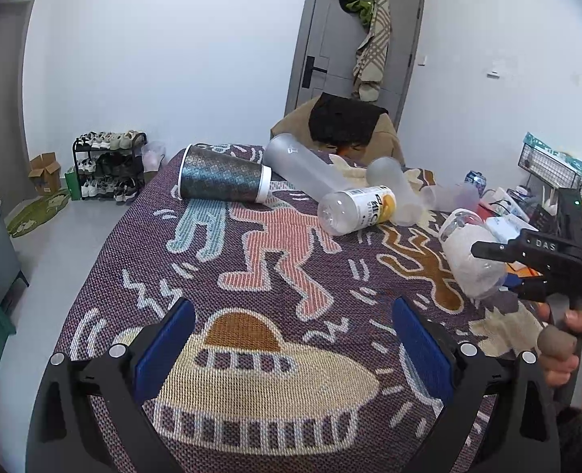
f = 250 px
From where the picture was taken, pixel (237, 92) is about 1460 millimeters away.
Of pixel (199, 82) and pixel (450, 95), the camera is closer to pixel (450, 95).
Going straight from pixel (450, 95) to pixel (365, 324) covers 1536 millimeters.
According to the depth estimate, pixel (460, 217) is 266 millimeters from the camera.
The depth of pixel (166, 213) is 325 millimeters.
